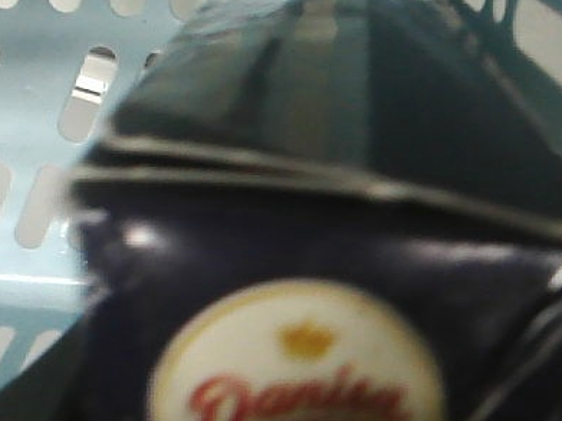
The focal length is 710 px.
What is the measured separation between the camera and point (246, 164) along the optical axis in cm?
6.0

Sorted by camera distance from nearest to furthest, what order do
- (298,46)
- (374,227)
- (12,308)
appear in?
(374,227) → (298,46) → (12,308)

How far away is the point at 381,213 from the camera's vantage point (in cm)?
5.8

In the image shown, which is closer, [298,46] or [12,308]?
[298,46]

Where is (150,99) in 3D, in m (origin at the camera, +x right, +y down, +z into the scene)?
(-0.013, -0.011, 0.071)

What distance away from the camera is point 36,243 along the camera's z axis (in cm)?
23.1

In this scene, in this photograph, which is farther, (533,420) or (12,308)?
(12,308)

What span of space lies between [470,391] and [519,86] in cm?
9.1

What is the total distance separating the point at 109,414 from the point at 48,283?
6.71 inches

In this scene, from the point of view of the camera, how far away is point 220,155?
0.061m

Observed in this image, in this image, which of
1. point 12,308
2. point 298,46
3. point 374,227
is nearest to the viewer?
point 374,227

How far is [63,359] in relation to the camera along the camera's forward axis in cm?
9.1

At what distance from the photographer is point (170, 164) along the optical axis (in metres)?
0.060

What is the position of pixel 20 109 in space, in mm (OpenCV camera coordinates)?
(-76, -30, 208)

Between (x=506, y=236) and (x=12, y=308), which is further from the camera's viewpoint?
(x=12, y=308)

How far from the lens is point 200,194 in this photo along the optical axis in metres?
0.058

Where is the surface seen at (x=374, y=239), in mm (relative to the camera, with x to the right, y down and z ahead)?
(7, 2, 57)

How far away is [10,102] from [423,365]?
0.556 ft

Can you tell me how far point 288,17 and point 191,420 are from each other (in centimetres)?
5.2

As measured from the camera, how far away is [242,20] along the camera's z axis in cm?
9.4

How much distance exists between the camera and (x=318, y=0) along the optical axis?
10.0 cm

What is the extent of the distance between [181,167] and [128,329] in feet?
0.061
